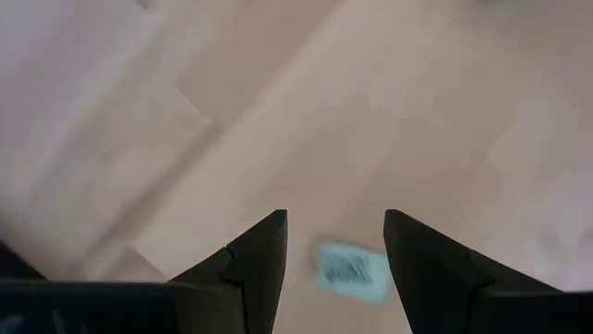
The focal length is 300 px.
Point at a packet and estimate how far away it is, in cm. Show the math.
Location: (352, 272)
Opposite edges: (316, 262), (387, 278)
Apparent size = sqrt((387 - 316)^2 + (278 - 262)^2) = 73 px
Physical size: about 5.3 cm
Distance = focal length * physical size / apparent size = 300 * 5.3 / 73 = 21.8 cm
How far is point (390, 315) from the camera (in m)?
0.219
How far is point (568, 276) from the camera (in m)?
0.224
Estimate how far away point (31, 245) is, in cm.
20.4
